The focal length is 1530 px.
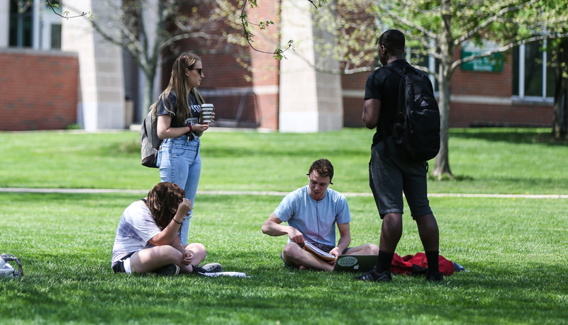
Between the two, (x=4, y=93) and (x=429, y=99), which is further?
(x=4, y=93)

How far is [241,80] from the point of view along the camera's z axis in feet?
196

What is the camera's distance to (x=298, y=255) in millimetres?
13117

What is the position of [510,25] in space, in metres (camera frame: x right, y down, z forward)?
(5.09, -3.08, 34.37)

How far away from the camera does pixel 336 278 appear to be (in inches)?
487

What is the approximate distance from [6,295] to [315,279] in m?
2.87

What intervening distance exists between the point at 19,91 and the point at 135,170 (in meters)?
19.7

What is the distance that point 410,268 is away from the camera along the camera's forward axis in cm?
1283

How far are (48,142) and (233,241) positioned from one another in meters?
32.3

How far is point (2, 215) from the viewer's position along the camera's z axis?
23812 mm

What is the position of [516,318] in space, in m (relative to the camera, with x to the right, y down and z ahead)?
(1.45, 0.97, 9.51)

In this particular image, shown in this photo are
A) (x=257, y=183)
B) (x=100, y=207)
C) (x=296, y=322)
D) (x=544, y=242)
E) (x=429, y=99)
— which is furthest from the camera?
(x=257, y=183)

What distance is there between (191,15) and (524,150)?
2195 cm

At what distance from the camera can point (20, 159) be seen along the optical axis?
44344mm

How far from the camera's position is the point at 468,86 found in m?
61.3

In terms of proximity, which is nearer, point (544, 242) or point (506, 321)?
point (506, 321)

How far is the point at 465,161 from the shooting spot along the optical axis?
137 feet

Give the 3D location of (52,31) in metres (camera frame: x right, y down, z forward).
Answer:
(-9.58, -5.43, 63.31)

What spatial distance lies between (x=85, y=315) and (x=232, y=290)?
2.01 metres

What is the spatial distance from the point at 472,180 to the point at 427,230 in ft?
75.6

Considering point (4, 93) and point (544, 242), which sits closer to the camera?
point (544, 242)

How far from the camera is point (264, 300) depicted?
10383 mm

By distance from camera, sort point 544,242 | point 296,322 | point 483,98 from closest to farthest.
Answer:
point 296,322 → point 544,242 → point 483,98
